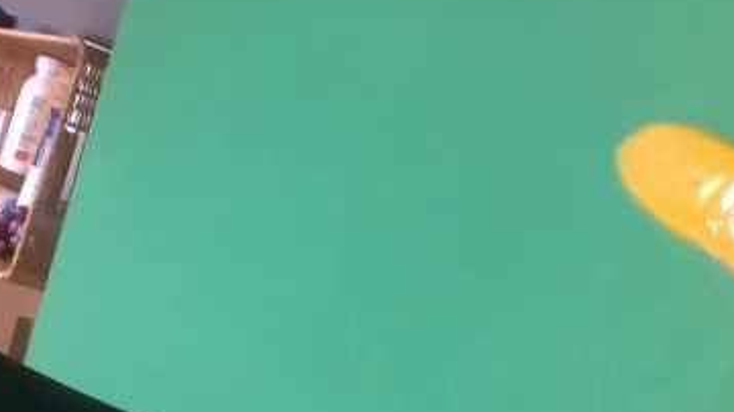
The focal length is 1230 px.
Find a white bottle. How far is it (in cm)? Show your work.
Position in the image: (31, 117)
Edges: (12, 172), (50, 57)
Size in pixels = √((50 − 12)² + (172 − 57)²) = 121 px
Real size ≈ 11.1 cm
Distance = focal length × real size / size in pixels = 1230 × 11.1 / 121 = 112.8 cm
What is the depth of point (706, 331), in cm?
38.5
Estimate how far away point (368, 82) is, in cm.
56.9
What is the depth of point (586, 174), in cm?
44.6
